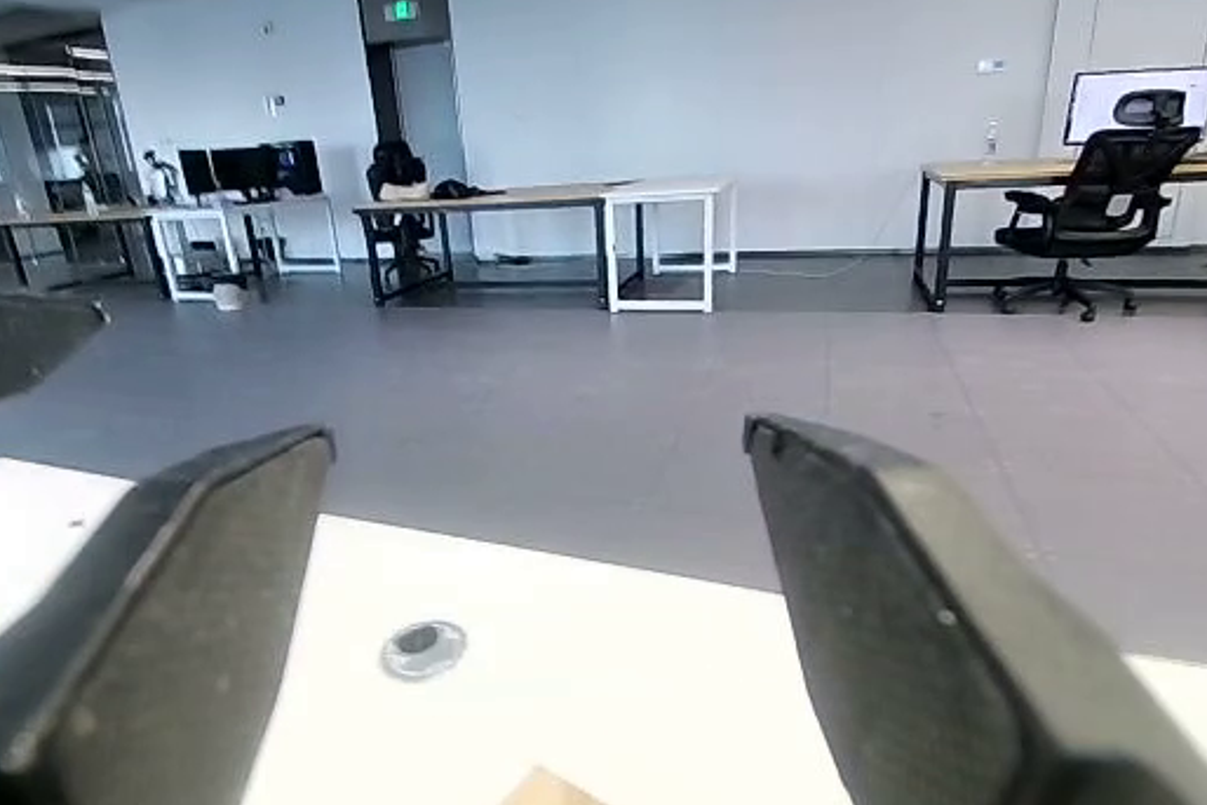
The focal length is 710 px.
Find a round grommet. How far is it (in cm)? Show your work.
Position in the image: (421, 653)
Endpoints: (381, 651), (463, 651)
Span in pixels = 463 - 381 = 82 px
Physical span ~ 5.0 cm
Depth = focal length * physical span / span in pixels = 710 * 5.0 / 82 = 43.3 cm
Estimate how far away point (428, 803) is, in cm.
33.3
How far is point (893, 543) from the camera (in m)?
0.066
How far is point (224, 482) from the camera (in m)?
0.073
